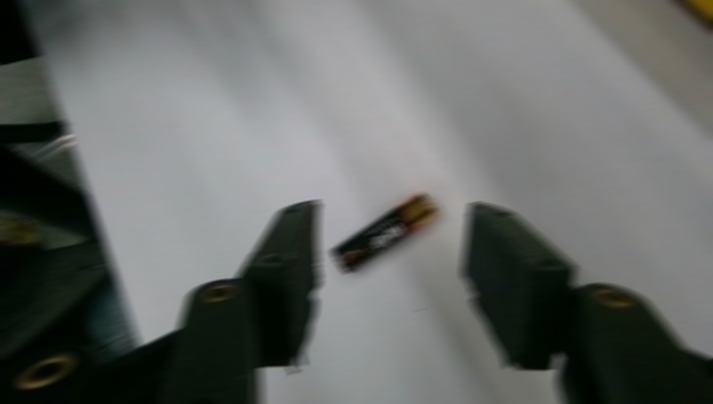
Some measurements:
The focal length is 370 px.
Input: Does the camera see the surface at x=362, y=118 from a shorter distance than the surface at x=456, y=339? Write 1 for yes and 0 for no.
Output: 0
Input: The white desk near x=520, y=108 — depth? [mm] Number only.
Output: 185
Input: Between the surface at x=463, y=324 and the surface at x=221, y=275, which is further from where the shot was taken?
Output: surface at x=221, y=275
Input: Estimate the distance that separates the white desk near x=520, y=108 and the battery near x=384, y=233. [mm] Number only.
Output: 95
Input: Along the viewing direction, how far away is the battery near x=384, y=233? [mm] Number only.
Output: 166
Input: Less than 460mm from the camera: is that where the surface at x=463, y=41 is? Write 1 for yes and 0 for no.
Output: 1
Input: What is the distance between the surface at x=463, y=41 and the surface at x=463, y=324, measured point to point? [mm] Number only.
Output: 149
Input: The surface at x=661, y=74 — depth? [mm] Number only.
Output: 174
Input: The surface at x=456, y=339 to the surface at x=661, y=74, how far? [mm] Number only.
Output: 160
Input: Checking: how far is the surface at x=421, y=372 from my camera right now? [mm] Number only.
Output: 162
